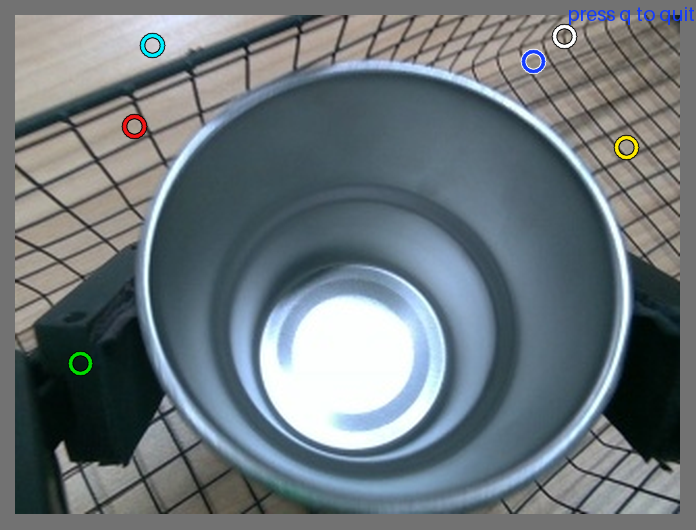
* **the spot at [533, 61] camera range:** 8.0 in
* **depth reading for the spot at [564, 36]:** 8.3 in
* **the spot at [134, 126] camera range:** 6.8 in
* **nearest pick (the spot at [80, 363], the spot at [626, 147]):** The spot at [80, 363]
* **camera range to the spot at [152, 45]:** 7.3 in
